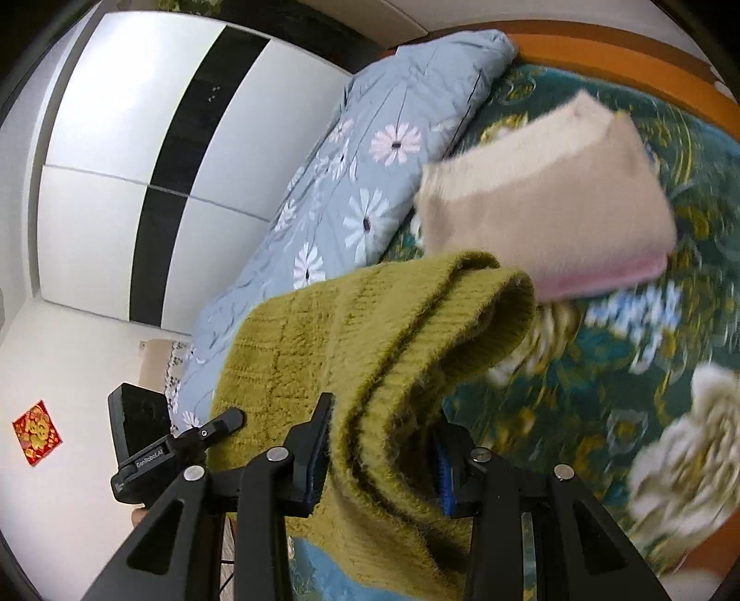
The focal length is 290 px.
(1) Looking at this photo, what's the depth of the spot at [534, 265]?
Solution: 27.5 cm
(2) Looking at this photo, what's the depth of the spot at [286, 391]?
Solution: 15.3 cm
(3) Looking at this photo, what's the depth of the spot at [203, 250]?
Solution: 156.6 cm
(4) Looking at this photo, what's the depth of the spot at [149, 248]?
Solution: 137.2 cm
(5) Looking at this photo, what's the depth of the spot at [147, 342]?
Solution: 152.1 cm
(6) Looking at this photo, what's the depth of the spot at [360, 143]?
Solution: 67.4 cm
